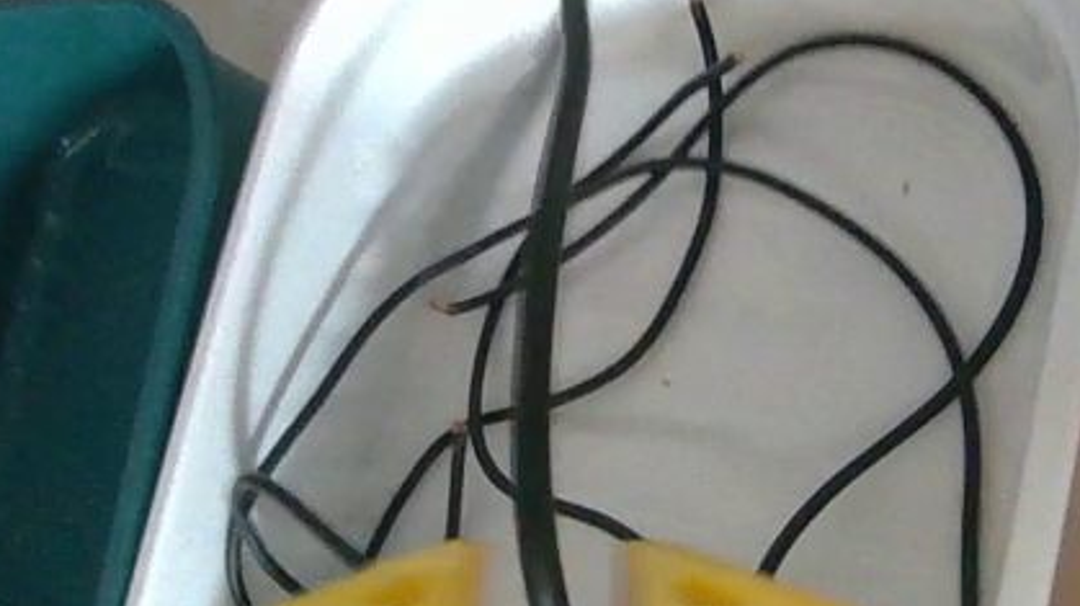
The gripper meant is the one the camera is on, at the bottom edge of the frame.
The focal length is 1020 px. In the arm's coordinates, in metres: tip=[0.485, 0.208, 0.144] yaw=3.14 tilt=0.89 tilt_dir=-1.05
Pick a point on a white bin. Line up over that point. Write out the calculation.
White bin: at (831, 315)
Going straight down, the gripper lands at: (883, 547)
Offset right in the picture: about -0.006 m
Offset up in the picture: about 0.046 m
Picture right, in the arm's axes = (cos(yaw), sin(yaw)) = (cos(3.14), sin(3.14)) = (-1.000, 0.002)
Picture up, in the arm's axes = (-sin(yaw), cos(yaw)) = (-0.002, -1.000)
Move = offset right * picture right + offset up * picture up = -0.006 * (-1.000, 0.002) + 0.046 * (-0.002, -1.000) = (0.006, -0.046) m
Goal = tip + move = (0.485, 0.208) + (0.006, -0.046) = (0.491, 0.162) m
Length of the move = sqrt(0.006^2 + (-0.046)^2) = 0.046 m
Lined up already (within 0.02 m)? 0.046 >= 0.02, so no
